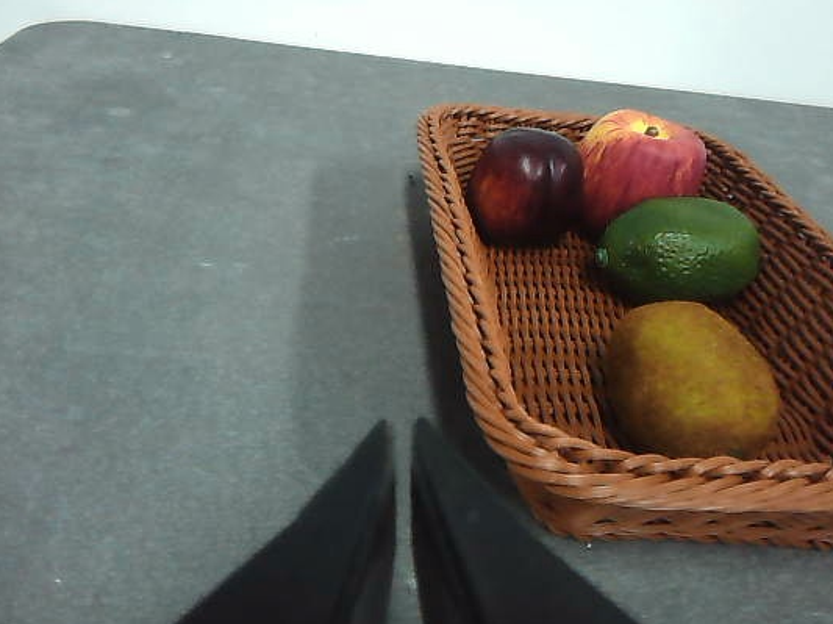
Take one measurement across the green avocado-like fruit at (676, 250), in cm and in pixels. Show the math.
Actual size ~ 7.8 cm
Opposite edges: (596, 250), (760, 250)
Size in pixels = 760 - 596 = 164 px
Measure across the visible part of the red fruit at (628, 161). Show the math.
Actual size ~ 6.6 cm
Opposite edges: (581, 178), (698, 138)
Size in pixels = sqrt((698 - 581)**2 + (178 - 138)**2) = 124 px
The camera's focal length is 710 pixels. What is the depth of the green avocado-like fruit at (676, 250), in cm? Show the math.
Depth = focal length * actual size / size in pixels = 710 * 7.8 / 164 = 33.8 cm
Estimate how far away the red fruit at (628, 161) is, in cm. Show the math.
Depth = focal length * actual size / size in pixels = 710 * 6.6 / 124 = 37.8 cm
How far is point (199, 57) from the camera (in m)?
0.641
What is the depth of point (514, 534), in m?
0.085
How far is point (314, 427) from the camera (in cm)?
28.2
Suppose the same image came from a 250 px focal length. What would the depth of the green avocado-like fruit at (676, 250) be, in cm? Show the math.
Depth = focal length * actual size / size in pixels = 250 * 7.8 / 164 = 11.9 cm
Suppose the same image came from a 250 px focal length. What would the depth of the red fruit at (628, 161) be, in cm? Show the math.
Depth = focal length * actual size / size in pixels = 250 * 6.6 / 124 = 13.3 cm
